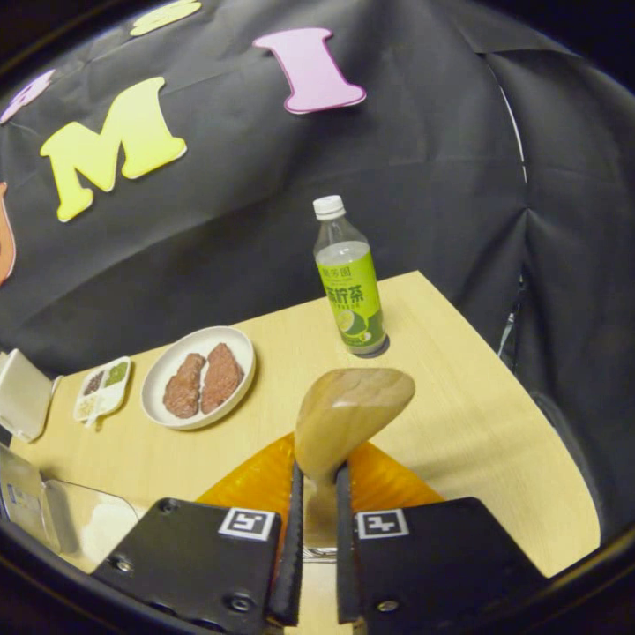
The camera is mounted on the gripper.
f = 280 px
### Hit the small divided dish at pixel column 102, row 388 from its right side, as seen in the image: would it move toward the picture's middle?
no

### With x growing to the right, is centre_x minus the small divided dish at pixel column 102, row 388's x less than zero?
no

